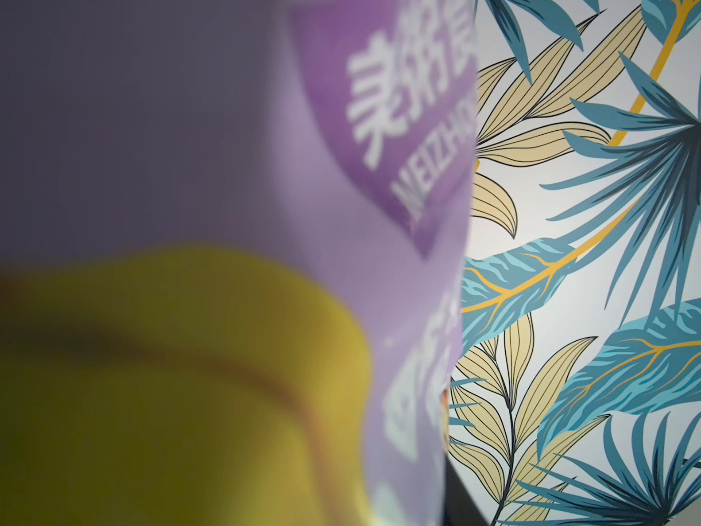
From the viewpoint of this photo, the surface at [559, 263] is 53.4 centimeters away.
Between the surface at [465, 419] and the surface at [482, 212], the distance is 41.2 centimeters.
From the viewpoint of this photo, the surface at [638, 179] is 48.3 centimeters away.
Between the surface at [450, 394] and the surface at [482, 212], the one that lies farther from the camera is the surface at [450, 394].
